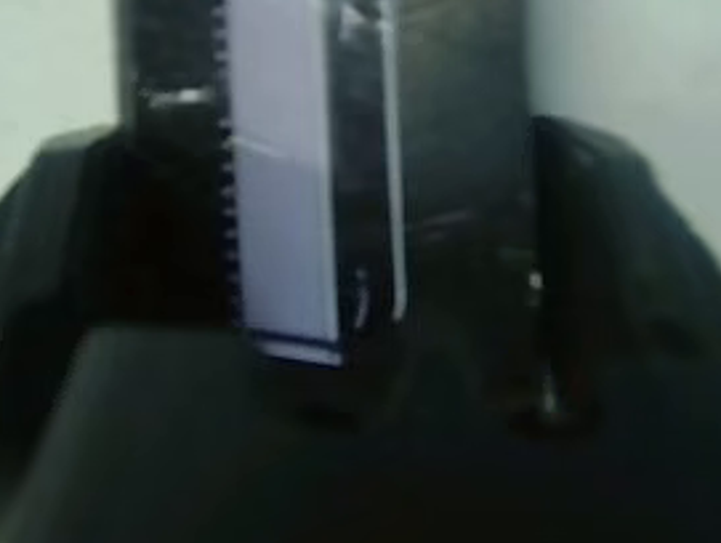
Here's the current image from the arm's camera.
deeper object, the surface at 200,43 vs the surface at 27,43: The surface at 27,43
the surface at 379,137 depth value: 9.8cm
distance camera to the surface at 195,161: 10.3cm
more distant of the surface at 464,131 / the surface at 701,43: The surface at 701,43
